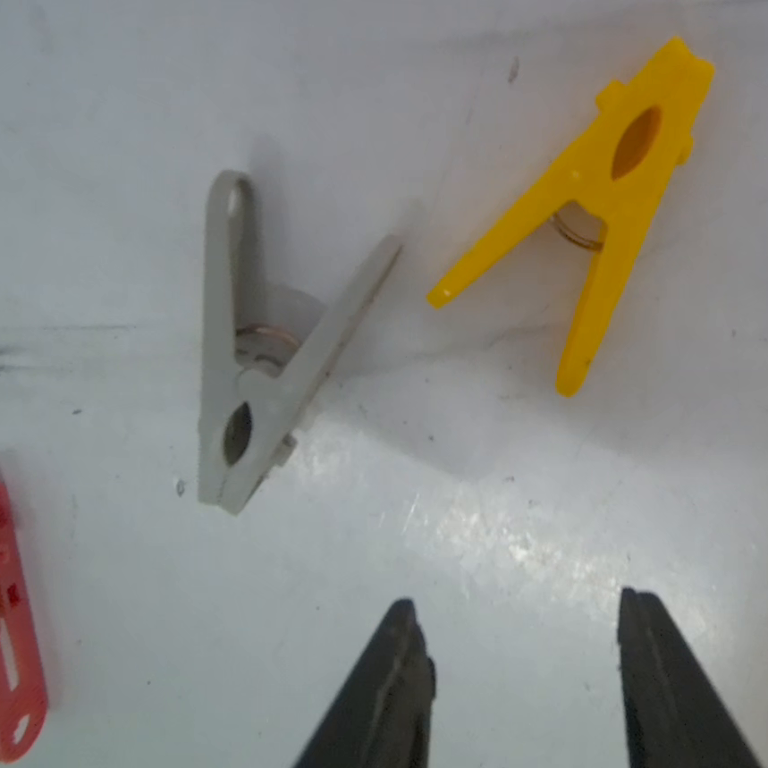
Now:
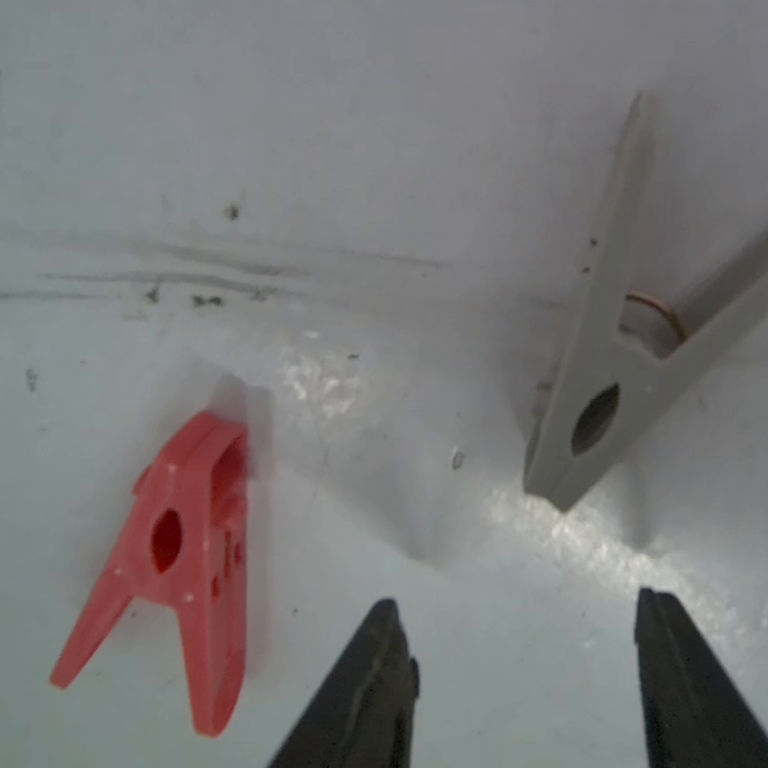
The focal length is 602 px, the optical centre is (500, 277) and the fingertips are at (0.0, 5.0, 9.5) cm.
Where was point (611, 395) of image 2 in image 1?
[244, 413]
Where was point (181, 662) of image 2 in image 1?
out of view
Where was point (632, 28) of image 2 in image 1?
[220, 121]
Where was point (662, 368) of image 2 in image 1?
[277, 385]
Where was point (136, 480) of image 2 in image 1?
out of view
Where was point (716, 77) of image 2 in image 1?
[291, 147]
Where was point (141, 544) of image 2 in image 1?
out of view
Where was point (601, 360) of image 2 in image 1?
[228, 386]
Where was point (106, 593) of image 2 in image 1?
out of view
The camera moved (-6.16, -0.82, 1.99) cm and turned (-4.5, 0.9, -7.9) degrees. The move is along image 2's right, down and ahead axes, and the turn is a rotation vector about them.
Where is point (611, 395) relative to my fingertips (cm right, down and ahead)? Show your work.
Match in image 1: (244, 413)
Lens distortion: small
With the camera's turn undone = (244, 413) rotated by (4.5, -0.9, 7.9) degrees = (223, 328)
Disparity in x = 223 - 611 = -388 px
Pixels from centre = 223 - 500 = -277 px
Depth = (focal length * move right - pixels from centre * move ahead) / disparity = (602 * (-6.16) - (-277) * 1.99) / (-388) = (-3708.32 - (-551.23)) / (-388) = -3157.09 / (-388) = 8.1 cm
Right of the camera = (x - centre x) * depth / focal length = (611 - 500) * 8.1 / 602 = 1.5 cm
Down from the camera = (y - centre y) * depth / focal length = (395 - 277) * 8.1 / 602 = 1.6 cm
From the fingertips = (right, down, depth) - fingertips = (1.5, 1.6, 8.1) - (0.0, 5.0, 9.5) = (1.5, -3.4, -1.4) cm
Between the fingers? no
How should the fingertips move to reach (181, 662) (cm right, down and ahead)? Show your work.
Match in image 1: out of view, so can't triangulate
Estimated depth ≈ 11.5 cm
Right of the camera ≈ -6.1 cm
Down from the camera ≈ 6.9 cm
From the fingertips = (right, down, depth) - fingertips = (-6.1, 6.9, 11.5) - (0.0, 5.0, 9.5) = (-6.1, 1.9, 2.0) cm
Between the fingers? no
